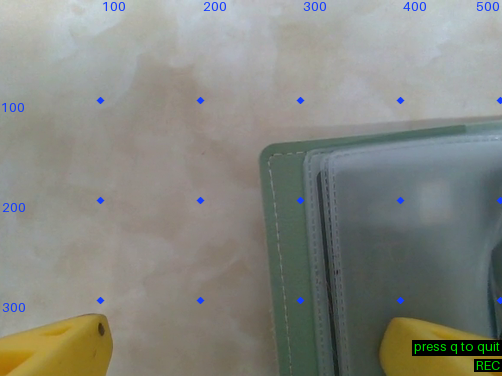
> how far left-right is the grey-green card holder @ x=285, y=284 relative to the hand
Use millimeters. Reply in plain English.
Should be 10 mm to the right.
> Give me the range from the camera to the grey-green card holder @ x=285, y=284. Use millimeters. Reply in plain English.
The depth is 92 mm.
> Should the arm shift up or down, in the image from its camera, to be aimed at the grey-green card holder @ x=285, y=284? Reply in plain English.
Looks like up.
